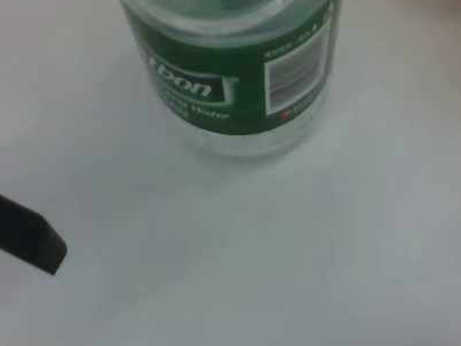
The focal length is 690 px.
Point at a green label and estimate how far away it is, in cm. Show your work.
Position in the image: (247, 89)
Endpoints: (150, 76), (332, 54)
Size in pixels = √((332 - 150)² + (76 - 54)²) = 183 px
Real size ≈ 5.2 cm
Distance = focal length · real size / size in pixels = 690 · 5.2 / 183 = 19.6 cm
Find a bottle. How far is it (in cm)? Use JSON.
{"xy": [235, 46], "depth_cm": 16.3}
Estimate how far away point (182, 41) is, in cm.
16.4
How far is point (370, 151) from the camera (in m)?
0.241
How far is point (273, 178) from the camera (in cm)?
24.0
